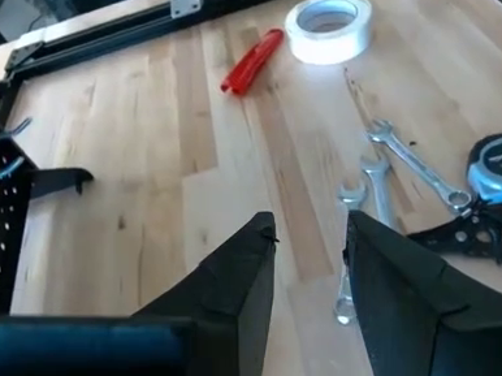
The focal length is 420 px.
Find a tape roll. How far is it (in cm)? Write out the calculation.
Position in the image: (328, 20)
Endpoints: (285, 28), (369, 28)
Span in the image = 369 - 285 = 84 px
Actual span ≈ 10.9 cm
Distance from the camera = focal length · actual span / span in the image = 420 · 10.9 / 84 = 54.5 cm
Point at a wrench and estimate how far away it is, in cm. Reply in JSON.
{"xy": [458, 199], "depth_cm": 37.4}
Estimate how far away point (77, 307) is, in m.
0.395
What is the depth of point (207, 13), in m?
0.693
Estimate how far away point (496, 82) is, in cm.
46.1
